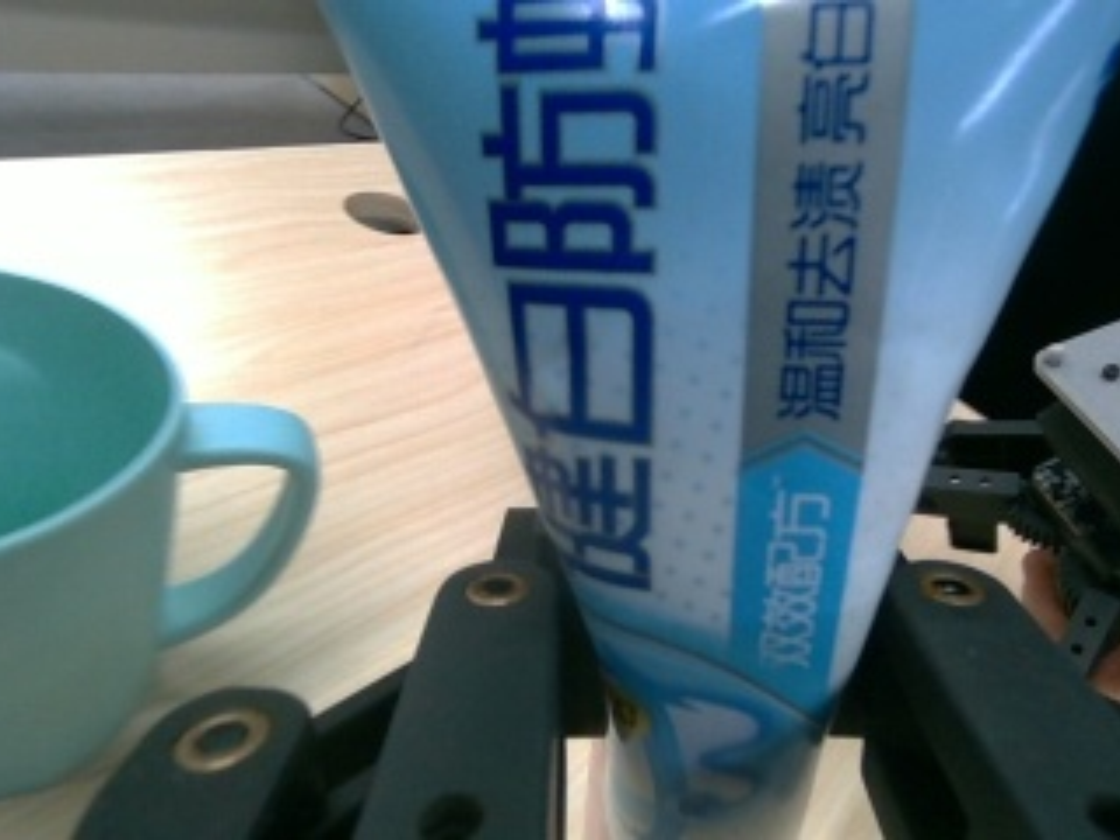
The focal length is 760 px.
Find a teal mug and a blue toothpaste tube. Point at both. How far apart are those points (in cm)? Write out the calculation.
Teal mug: pixel (40, 432), depth ≈ 18.9 cm
Blue toothpaste tube: pixel (729, 183), depth ≈ 4.7 cm
Gap across the image ≈ 15.1 cm
Depth gap = 18.9 − 4.7 = 14.2 cm
Distance = √(gap across the image² + depth gap²) = √(15.1² + 14.2²) = 20.7 cm
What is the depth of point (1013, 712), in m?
0.059
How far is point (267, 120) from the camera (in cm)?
164.0
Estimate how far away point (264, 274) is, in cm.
36.5
